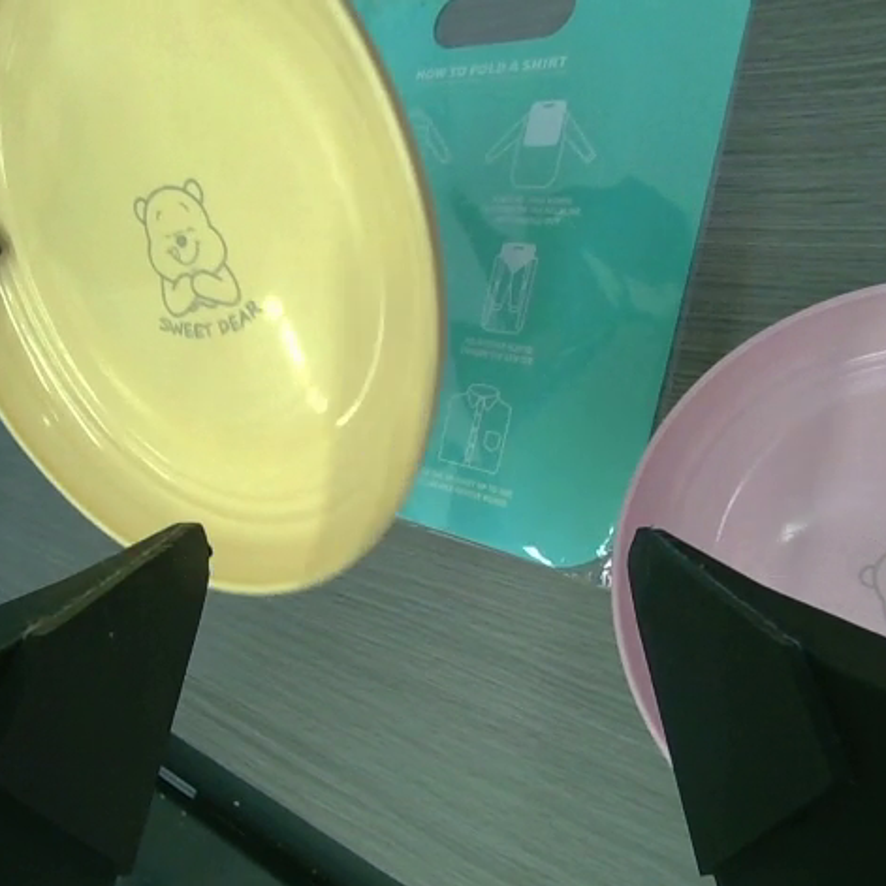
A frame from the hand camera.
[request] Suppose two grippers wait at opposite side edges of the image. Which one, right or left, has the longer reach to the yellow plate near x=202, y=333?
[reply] right
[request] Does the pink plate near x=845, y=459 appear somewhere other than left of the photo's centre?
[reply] yes
